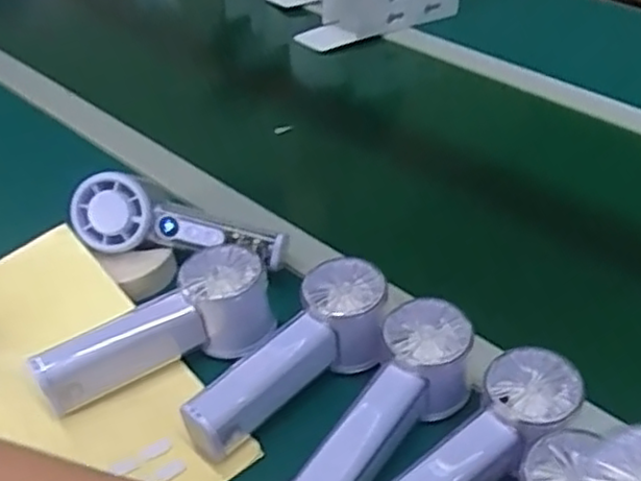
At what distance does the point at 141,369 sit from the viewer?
1.504 feet

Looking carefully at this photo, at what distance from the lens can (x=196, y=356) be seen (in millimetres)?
478

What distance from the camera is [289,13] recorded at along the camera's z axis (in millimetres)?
1100

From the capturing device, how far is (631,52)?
3.156 feet

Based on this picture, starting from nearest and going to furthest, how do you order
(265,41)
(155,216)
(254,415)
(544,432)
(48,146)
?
(544,432) < (254,415) < (155,216) < (48,146) < (265,41)

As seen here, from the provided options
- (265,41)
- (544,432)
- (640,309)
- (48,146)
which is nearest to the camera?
(544,432)

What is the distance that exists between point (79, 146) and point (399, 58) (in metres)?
0.458

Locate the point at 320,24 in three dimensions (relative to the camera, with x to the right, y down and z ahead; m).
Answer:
(0.002, -0.299, 1.012)

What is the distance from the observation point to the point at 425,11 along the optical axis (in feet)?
3.264

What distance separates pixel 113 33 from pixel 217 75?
0.217 meters

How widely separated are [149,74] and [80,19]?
0.527ft

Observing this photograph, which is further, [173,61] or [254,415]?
[173,61]

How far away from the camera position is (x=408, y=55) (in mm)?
1012

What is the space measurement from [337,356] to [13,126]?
0.558 m

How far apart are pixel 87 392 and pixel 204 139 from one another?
1233mm

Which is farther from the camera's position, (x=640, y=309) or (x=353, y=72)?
(x=353, y=72)

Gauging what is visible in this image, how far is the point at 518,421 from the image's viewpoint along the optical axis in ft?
1.226

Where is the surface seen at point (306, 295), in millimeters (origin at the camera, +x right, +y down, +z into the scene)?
(-9, 37, 462)

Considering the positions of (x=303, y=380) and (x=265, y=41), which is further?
(x=265, y=41)

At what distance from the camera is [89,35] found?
4.454ft

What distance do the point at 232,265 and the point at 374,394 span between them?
137 millimetres

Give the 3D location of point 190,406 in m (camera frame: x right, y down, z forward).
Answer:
(-0.073, 0.094, 0.400)

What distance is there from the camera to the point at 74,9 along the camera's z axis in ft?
4.362
